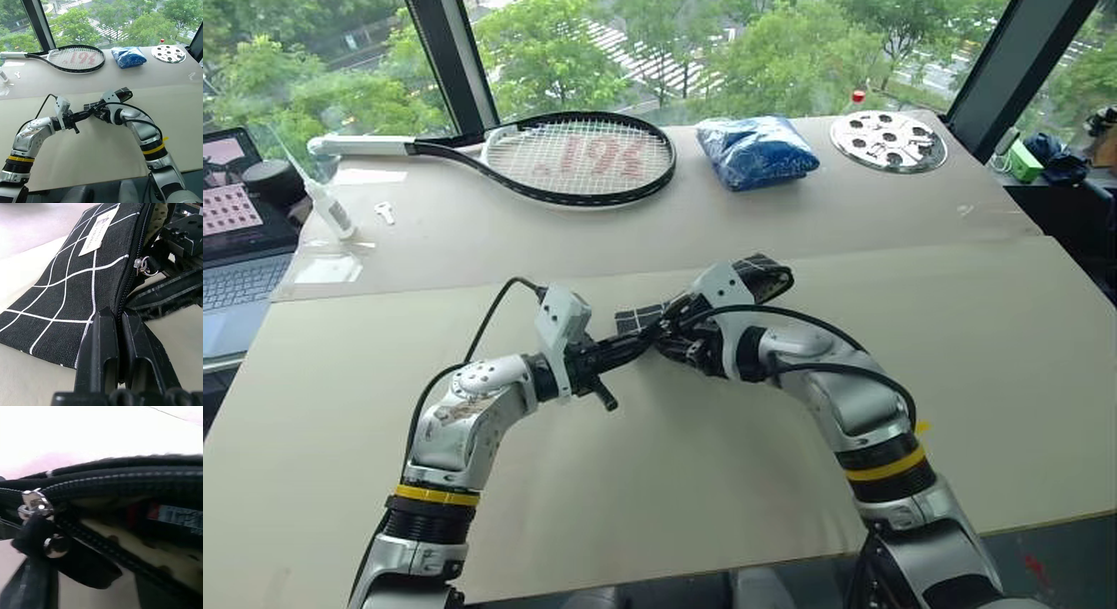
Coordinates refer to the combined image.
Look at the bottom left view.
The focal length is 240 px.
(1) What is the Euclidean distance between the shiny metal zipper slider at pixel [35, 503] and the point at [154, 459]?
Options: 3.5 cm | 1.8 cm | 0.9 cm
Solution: 3.5 cm
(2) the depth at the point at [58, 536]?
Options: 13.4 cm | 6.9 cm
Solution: 6.9 cm
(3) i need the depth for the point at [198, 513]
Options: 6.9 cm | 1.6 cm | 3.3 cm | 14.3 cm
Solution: 6.9 cm
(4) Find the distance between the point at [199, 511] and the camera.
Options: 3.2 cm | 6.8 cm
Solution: 6.8 cm
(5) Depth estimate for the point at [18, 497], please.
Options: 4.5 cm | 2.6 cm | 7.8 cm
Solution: 7.8 cm
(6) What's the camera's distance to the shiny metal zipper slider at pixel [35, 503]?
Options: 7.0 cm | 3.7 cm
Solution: 7.0 cm
